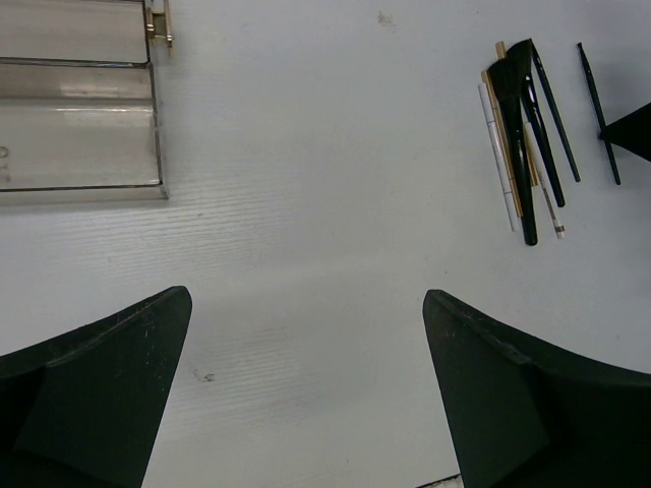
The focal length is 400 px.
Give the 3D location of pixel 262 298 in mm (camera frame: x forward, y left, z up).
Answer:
(329, 48, -40)

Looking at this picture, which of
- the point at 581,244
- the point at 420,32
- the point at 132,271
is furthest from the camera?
the point at 581,244

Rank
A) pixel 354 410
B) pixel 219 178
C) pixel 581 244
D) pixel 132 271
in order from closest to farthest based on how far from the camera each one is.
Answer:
pixel 132 271
pixel 219 178
pixel 354 410
pixel 581 244

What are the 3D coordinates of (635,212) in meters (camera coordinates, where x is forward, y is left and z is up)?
(0.449, -0.359, 0.043)

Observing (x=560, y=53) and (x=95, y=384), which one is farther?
(x=560, y=53)

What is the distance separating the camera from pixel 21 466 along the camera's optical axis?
0.227 ft

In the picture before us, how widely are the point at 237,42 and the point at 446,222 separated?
0.245 m

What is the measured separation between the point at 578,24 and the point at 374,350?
42.1cm

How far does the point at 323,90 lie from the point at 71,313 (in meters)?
0.271

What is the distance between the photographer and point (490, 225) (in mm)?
394

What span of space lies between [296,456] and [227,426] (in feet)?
0.213

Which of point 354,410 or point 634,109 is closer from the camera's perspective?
point 354,410

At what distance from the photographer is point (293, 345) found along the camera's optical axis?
33.4 cm

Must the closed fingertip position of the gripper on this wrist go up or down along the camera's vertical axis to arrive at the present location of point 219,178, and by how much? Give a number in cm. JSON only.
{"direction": "up", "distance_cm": 7.5}

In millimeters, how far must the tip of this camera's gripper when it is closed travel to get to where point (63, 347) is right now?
81

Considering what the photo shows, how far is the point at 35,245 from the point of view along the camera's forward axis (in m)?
0.284

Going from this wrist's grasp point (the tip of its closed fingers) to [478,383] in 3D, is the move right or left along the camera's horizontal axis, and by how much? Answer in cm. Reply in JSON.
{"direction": "right", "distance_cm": 4.5}

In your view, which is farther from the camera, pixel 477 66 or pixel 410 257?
pixel 477 66

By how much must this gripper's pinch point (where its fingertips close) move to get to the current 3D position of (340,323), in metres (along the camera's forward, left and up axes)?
(0.197, -0.022, -0.047)

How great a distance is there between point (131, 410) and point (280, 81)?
300 millimetres

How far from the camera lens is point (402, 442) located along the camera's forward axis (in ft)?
1.179

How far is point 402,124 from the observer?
37.0cm

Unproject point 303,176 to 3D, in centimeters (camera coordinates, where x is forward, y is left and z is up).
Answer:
(34.2, 1.5, 6.3)

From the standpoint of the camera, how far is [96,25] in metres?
0.299

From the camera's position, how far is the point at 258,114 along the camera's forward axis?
0.333 meters

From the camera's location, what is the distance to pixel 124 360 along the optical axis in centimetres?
10.1

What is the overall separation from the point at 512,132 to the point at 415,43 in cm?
13.1
